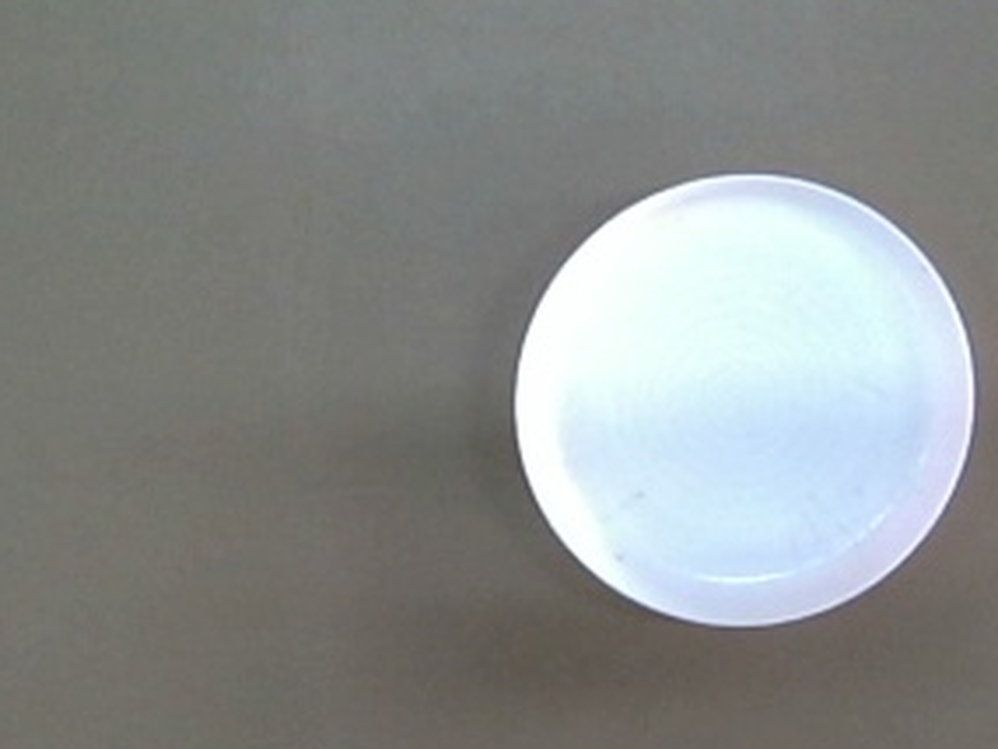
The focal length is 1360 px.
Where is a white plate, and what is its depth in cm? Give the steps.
Position in the image: (744, 379)
Opposite edges: (516, 400), (971, 400)
Apparent size = 971 − 516 = 455 px
Physical size ≈ 18.4 cm
Distance = focal length × physical size ÷ apparent size = 1360 × 18.4 ÷ 455 = 55.0 cm
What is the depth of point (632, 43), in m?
0.536
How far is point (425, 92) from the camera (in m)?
0.540
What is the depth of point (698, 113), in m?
0.541
